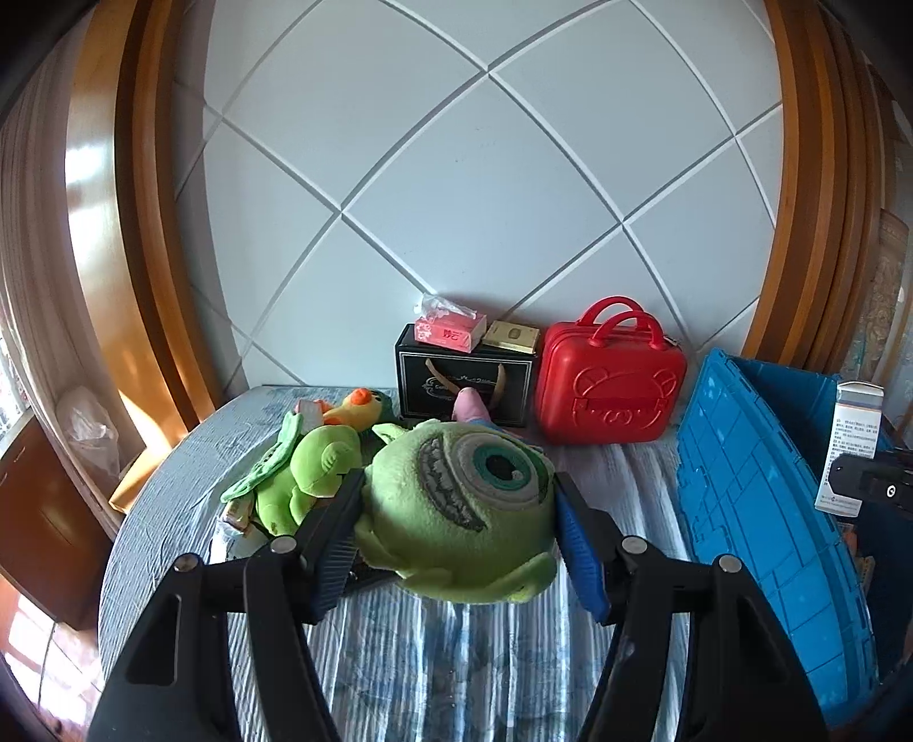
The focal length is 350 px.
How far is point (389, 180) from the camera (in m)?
0.606
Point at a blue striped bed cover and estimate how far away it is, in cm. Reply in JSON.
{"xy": [434, 657], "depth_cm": 36.3}
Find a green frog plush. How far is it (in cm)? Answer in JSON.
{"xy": [308, 474], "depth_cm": 44.5}
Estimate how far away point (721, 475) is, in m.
0.380
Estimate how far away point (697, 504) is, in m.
0.433
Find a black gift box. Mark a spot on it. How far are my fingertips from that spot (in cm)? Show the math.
Where the fingertips would meet: pixel (455, 478), depth ≈ 13.1 cm
Black gift box: pixel (465, 377), depth ≈ 69.3 cm
Ahead = object depth − fingertip depth = 69.3 − 13.1 = 56.2 cm
Right of the fingertips ≈ 2.0 cm
Down from the fingertips ≈ -5.4 cm
Total distance = √(ahead² + right² + down²) = √(56.2² + 2.0² + (-5.4)²) = 56.5 cm
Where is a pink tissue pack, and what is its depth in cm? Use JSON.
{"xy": [451, 329], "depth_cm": 63.6}
